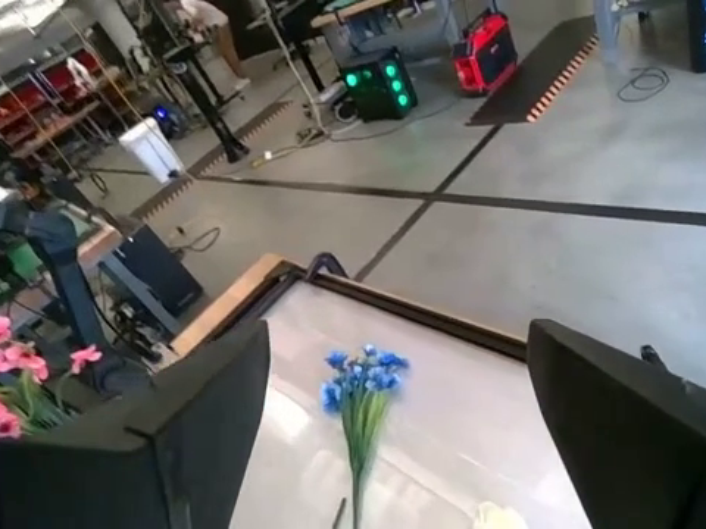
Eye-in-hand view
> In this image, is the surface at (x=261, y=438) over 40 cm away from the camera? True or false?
true
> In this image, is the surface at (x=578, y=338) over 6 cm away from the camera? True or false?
true
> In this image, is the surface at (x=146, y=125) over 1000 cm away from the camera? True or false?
false
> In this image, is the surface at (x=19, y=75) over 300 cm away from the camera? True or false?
true
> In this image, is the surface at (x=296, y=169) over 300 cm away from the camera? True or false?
true
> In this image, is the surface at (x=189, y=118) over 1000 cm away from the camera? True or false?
false
